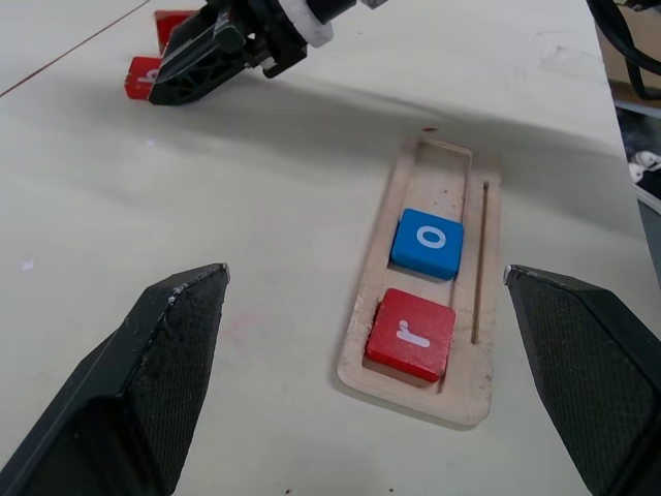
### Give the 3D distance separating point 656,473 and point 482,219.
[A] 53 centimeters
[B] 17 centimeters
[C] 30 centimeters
B

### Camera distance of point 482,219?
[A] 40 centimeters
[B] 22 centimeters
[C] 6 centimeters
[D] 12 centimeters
B

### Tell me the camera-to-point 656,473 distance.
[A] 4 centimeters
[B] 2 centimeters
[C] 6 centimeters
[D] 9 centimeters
C

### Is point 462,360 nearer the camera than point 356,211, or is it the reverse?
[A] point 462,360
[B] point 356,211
A

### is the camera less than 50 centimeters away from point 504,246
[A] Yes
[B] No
A

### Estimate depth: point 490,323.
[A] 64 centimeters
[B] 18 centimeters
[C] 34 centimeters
B

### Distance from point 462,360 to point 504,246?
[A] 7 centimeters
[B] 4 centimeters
A

